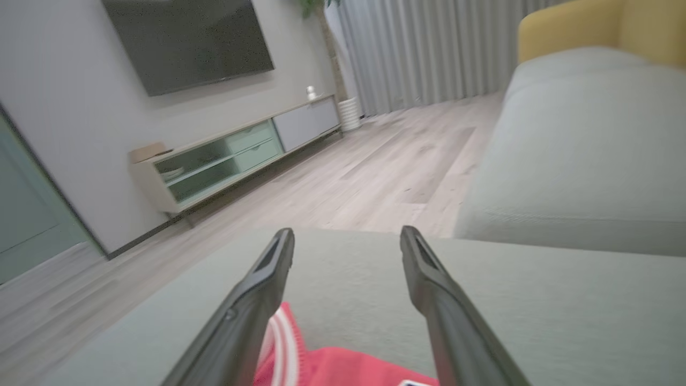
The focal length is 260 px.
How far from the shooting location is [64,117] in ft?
4.62

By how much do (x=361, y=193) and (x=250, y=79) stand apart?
65.72 inches

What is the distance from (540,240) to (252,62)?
102.44 inches

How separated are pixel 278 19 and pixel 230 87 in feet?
3.23

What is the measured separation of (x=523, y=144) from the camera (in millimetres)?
567

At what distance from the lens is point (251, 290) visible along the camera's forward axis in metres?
0.08

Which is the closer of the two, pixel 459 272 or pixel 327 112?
pixel 459 272

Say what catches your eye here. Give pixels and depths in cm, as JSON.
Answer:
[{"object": "low cabinet", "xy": [235, 155], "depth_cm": 199.5}, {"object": "wall screen", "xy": [187, 37], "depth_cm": 186.6}, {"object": "floor", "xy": [374, 176], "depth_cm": 168.1}]

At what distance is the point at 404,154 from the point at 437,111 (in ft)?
4.42

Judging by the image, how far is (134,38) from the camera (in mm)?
1610

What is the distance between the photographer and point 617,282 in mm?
215

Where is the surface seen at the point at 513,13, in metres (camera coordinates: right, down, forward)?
(1.677, -1.981, 2.495)

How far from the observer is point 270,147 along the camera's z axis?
88.57 inches

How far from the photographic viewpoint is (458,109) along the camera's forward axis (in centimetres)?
269.0

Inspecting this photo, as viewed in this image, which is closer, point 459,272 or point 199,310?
point 459,272

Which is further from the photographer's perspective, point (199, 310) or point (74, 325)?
point (74, 325)

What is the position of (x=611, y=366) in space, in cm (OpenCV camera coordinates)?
(17.2, 9.8, 15.8)

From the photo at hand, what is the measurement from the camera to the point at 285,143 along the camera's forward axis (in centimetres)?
235.8
